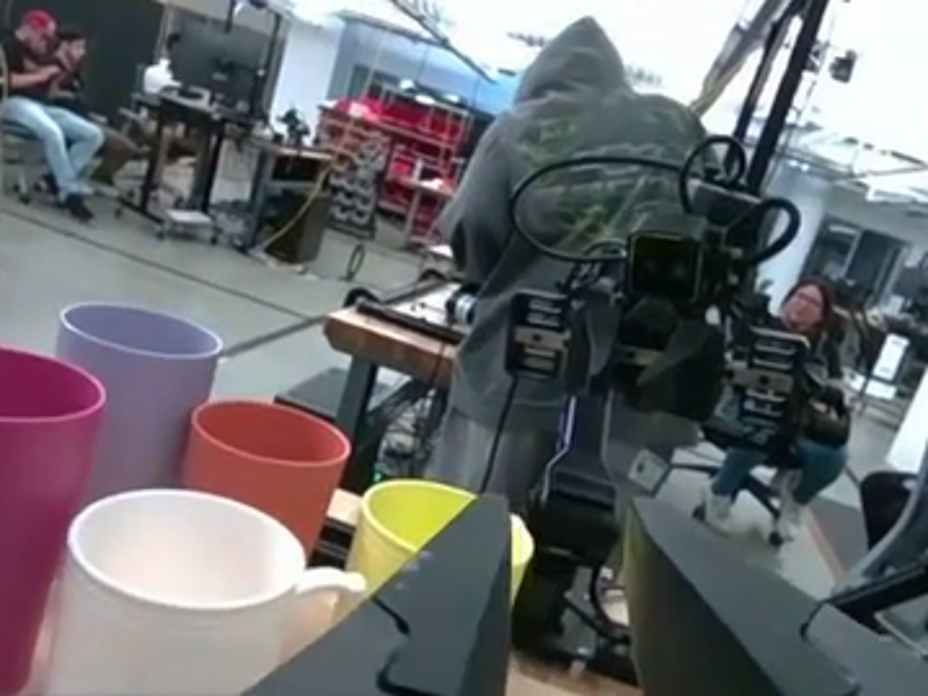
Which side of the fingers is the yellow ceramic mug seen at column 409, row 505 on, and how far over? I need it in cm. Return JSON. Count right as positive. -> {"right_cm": -6.1}
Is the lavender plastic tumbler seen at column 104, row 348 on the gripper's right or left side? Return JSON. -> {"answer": "left"}
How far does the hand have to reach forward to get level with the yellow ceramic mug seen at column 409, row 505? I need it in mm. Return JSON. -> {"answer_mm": 299}
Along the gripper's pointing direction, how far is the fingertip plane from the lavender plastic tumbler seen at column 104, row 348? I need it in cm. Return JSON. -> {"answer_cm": 27.1}
